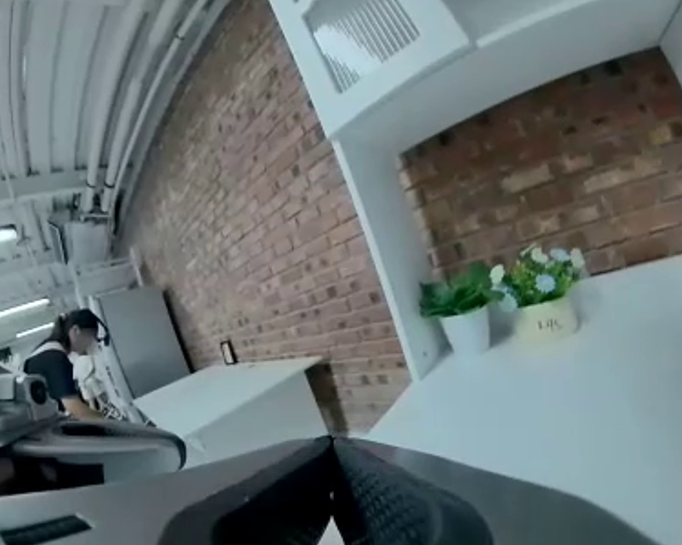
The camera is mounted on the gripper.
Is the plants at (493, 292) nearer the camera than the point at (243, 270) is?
Yes
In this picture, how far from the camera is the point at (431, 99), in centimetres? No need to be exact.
Depth: 48 cm.
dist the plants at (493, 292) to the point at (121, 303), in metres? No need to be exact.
That's roughly 2.32 m.
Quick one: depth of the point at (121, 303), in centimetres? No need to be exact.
174 cm.
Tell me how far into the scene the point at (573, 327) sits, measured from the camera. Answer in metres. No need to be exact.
About 0.44 m.
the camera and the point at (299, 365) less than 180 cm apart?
Yes
